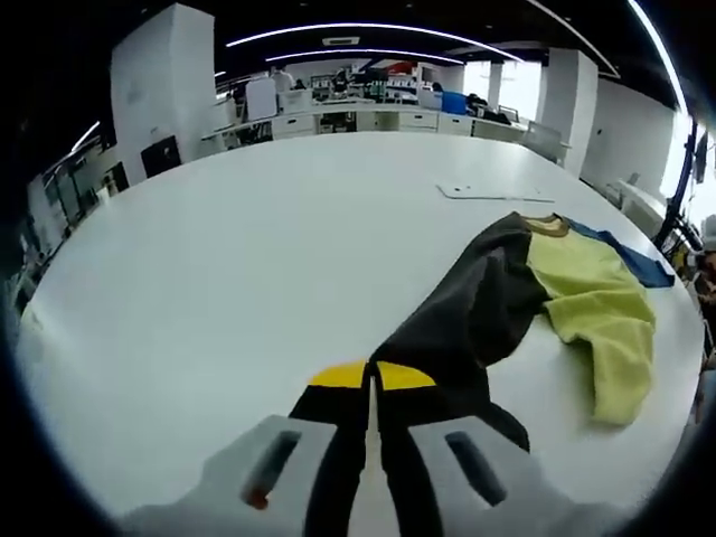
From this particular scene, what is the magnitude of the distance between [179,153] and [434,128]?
7.931ft

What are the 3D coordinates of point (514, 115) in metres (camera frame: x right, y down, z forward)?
(2.512, -2.573, 2.889)

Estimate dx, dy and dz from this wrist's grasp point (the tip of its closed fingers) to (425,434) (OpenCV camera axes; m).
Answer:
(0.020, 0.001, -0.067)

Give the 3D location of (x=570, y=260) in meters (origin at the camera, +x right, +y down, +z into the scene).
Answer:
(0.280, -0.007, 0.239)

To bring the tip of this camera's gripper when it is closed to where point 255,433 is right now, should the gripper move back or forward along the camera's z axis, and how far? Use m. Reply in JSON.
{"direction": "back", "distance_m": 0.071}

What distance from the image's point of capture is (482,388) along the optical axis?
138mm

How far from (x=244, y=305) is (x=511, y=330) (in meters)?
0.253

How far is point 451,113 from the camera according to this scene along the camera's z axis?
1919mm

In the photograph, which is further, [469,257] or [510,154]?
[510,154]

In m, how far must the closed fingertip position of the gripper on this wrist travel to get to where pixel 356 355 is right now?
0.055

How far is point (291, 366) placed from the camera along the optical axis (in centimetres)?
16.7

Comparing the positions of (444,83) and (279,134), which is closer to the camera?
(279,134)

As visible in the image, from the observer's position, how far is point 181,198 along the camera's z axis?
47.6 cm

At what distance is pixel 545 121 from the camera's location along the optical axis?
275.7cm

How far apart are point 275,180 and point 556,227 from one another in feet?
1.827

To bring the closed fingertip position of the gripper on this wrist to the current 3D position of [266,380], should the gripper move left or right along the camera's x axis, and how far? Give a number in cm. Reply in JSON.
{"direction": "left", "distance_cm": 7.7}

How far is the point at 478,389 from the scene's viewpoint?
0.452 feet

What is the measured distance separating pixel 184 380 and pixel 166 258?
239 mm

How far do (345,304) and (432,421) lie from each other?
15.7 centimetres

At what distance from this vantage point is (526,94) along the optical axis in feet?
10.000

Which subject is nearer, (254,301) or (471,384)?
(471,384)

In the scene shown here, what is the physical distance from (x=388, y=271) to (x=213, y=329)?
0.628 ft

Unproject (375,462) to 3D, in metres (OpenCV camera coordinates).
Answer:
(0.004, 0.125, 0.111)

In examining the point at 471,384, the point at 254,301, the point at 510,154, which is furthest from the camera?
the point at 510,154

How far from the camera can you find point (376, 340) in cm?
18.7

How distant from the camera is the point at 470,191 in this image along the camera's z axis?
15.24 inches

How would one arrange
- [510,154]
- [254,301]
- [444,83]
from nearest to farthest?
1. [254,301]
2. [510,154]
3. [444,83]
